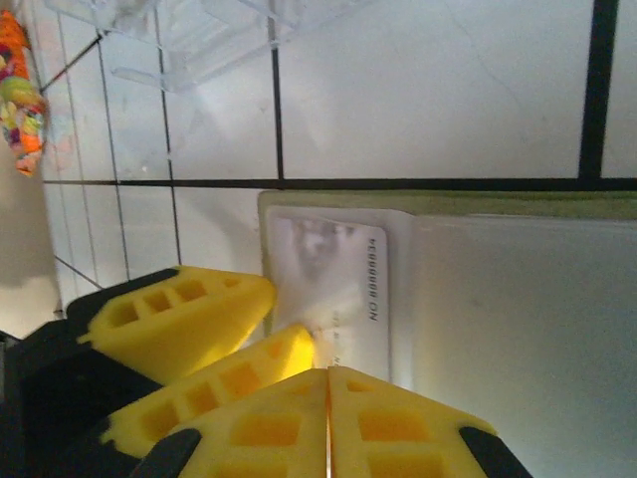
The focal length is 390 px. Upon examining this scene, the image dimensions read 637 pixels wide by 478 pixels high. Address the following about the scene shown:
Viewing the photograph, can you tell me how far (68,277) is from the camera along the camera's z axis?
48.7cm

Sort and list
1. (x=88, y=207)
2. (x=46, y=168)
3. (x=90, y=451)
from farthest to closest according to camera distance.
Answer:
(x=46, y=168)
(x=88, y=207)
(x=90, y=451)

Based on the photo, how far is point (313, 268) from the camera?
0.134 meters

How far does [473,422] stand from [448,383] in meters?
0.039

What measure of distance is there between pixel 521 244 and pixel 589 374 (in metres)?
0.029

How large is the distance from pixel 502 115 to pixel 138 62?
0.714 ft

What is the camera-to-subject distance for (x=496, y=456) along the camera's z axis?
0.180 feet

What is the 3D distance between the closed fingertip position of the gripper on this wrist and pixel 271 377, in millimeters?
34

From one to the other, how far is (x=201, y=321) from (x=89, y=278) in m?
0.328

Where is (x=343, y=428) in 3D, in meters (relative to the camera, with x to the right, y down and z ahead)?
(0.004, 0.030, 0.063)

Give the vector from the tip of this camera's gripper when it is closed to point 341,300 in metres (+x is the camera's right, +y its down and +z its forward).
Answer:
(0.005, -0.016, 0.032)

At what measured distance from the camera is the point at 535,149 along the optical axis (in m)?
0.084

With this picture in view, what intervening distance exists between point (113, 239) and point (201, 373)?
24.4cm

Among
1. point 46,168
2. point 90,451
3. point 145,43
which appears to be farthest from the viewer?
point 46,168

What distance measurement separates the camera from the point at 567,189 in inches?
3.18

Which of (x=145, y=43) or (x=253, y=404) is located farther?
(x=145, y=43)

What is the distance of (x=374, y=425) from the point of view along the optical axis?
0.071 metres

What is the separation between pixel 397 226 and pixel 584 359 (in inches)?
2.07

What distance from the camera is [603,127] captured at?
75 mm

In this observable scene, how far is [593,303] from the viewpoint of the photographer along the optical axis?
7.6cm

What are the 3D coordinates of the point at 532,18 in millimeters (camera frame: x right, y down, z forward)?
(45, -47, 81)

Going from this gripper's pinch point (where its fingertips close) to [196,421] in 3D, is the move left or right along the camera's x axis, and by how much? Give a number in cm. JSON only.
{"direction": "left", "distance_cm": 2.3}

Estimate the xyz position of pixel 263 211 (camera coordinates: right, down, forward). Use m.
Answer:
(-0.022, -0.013, 0.161)

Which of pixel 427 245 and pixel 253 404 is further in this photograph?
pixel 427 245

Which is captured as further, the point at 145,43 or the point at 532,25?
the point at 145,43

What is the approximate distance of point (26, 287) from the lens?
1.899 feet

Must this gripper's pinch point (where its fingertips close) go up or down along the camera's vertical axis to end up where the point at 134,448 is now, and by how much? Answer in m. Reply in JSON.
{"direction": "down", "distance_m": 0.017}
